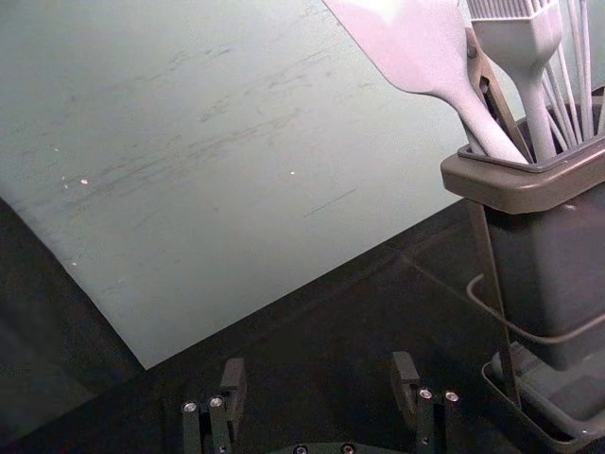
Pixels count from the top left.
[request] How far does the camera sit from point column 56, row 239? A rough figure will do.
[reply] Roughly 60 centimeters.
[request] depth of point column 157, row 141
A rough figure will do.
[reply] That's 60 centimeters.
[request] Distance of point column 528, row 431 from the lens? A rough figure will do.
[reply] Close to 23 centimeters.
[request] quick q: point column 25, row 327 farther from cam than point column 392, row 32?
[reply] yes
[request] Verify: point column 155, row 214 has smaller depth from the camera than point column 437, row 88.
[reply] no
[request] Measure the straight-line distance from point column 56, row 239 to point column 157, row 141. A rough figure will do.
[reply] I'd say 23 centimeters.
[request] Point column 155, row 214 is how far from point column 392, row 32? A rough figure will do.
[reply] Somewhere around 57 centimeters.
